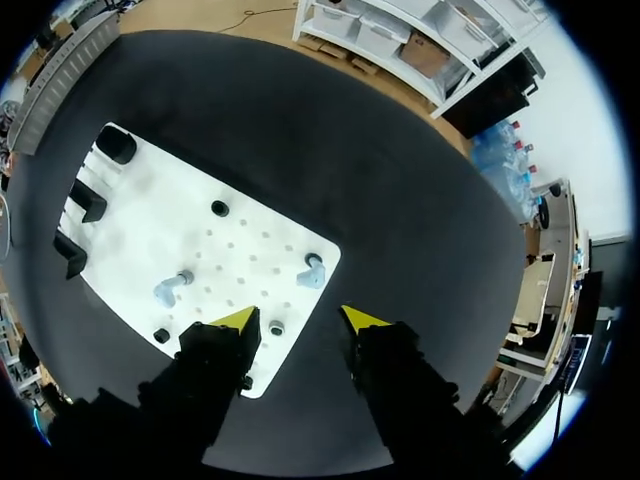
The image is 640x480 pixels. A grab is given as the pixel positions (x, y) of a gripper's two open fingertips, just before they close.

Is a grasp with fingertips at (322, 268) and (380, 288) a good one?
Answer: No

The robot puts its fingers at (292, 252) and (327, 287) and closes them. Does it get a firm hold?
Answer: Yes

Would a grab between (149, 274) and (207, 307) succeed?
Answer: Yes

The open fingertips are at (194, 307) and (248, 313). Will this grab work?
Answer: No

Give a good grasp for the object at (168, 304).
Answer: [[160, 274], [198, 297]]

